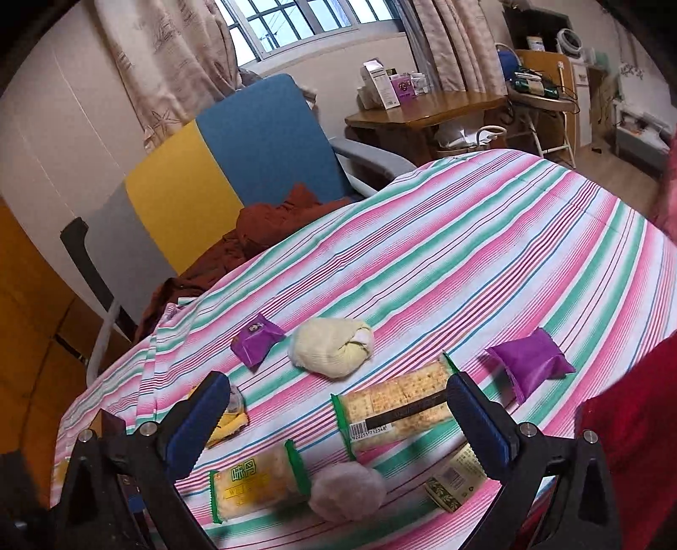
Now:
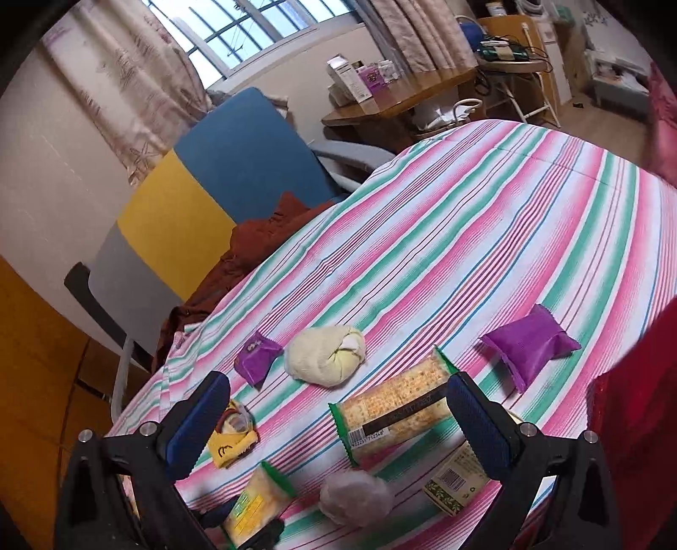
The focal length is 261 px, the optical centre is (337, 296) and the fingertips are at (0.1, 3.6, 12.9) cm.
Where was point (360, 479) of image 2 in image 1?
[356, 472]
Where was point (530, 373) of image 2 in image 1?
[529, 386]
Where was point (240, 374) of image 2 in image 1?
[237, 354]
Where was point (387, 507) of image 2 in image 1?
[381, 500]
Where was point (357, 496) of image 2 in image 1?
[351, 489]
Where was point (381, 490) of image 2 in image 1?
[377, 484]
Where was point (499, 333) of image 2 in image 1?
[503, 347]
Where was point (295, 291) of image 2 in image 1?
[304, 280]
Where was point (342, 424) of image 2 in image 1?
[343, 416]
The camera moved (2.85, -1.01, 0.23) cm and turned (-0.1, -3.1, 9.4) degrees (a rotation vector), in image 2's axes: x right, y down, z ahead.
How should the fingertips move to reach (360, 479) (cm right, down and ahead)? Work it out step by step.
Match in image 1: (356, 472)
Lens distortion: too large to triangulate
Depth: about 14.4 cm
Right of the camera: about 1.6 cm
Down from the camera: about 12.3 cm
From the fingertips = (right, down, depth) - fingertips = (1.6, 12.3, 14.4) - (0.1, 3.6, 12.9) = (1.5, 8.7, 1.5) cm
Would closing now pinch that exact spot? no
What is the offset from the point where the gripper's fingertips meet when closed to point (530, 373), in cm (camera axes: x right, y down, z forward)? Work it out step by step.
Match in image 1: (529, 386)
Lens distortion: too large to triangulate
Depth: about 13.5 cm
Right of the camera: about 13.1 cm
Down from the camera: about 5.2 cm
From the fingertips = (right, down, depth) - fingertips = (13.1, 5.2, 13.5) - (0.1, 3.6, 12.9) = (13.0, 1.6, 0.6) cm
Would closing now pinch that exact spot? no
